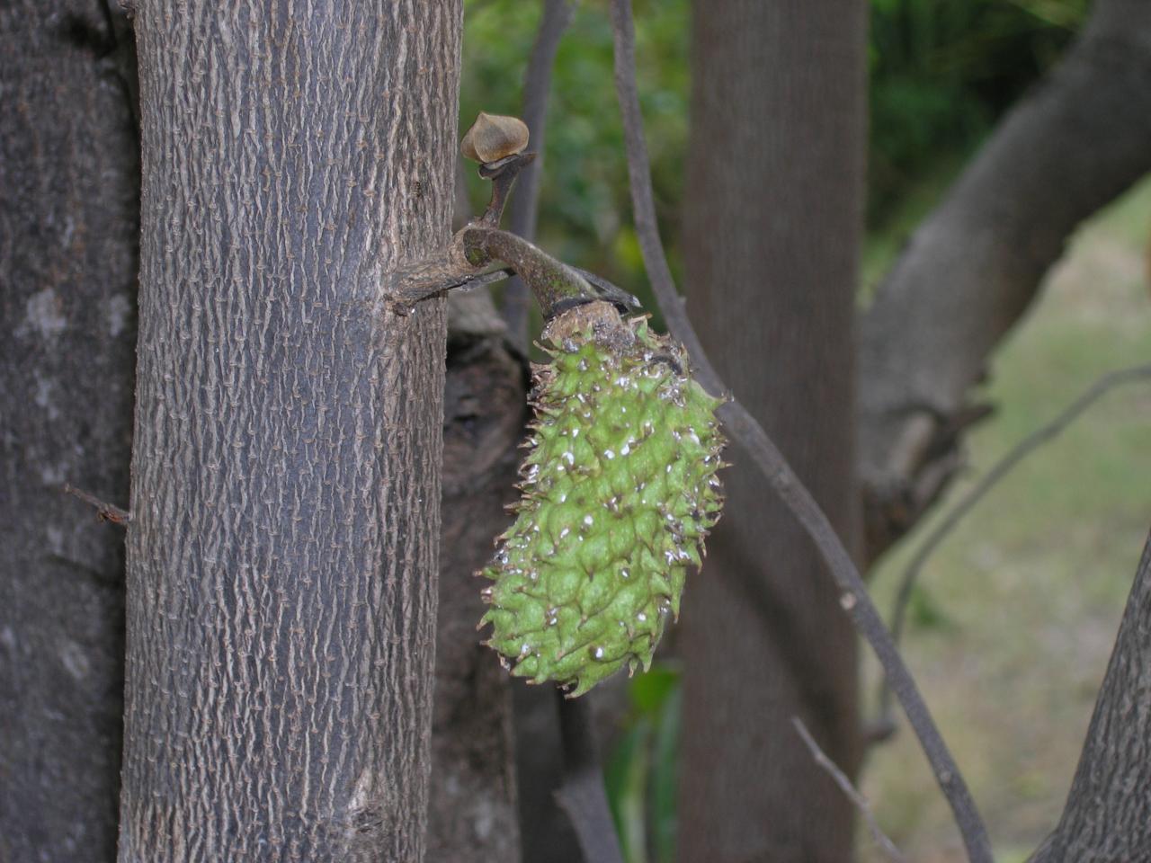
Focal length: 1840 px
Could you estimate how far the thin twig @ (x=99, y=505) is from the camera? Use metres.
Maybe 0.635 m.
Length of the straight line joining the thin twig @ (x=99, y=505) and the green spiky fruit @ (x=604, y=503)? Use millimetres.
179 mm or so.
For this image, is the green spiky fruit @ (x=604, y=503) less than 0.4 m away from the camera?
No
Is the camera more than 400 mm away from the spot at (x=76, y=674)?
Yes
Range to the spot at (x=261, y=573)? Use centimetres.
It's 59.2 cm away.
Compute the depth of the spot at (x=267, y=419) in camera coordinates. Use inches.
Somewhere near 23.2 in.
